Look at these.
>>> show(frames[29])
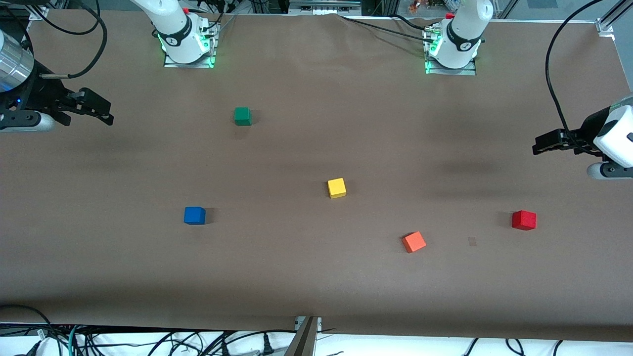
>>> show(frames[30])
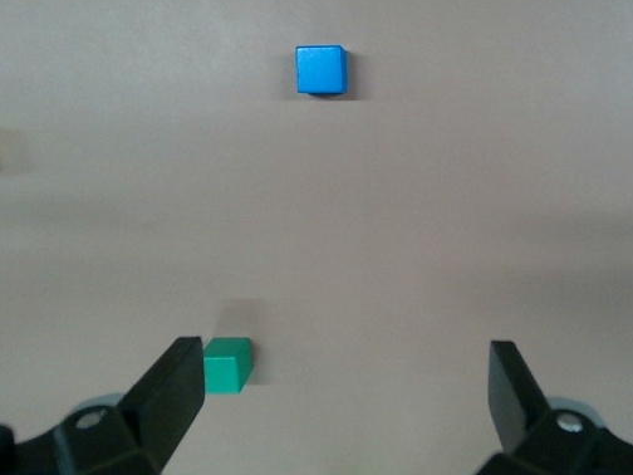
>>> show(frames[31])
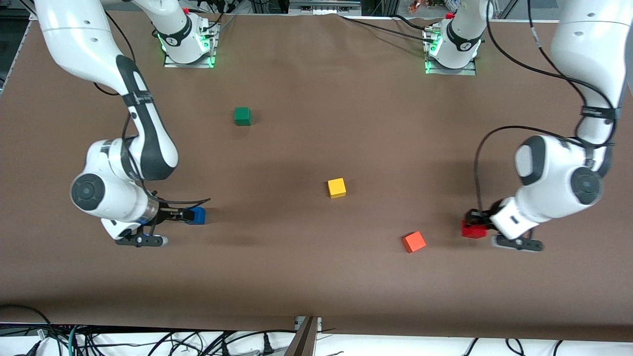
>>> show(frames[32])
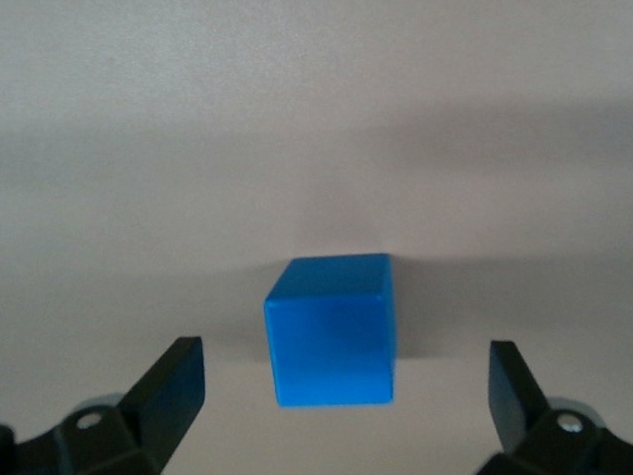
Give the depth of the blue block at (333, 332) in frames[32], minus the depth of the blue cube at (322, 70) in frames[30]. -32.1 centimeters
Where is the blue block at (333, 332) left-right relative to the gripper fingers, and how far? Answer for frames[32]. left 1.0 centimeters
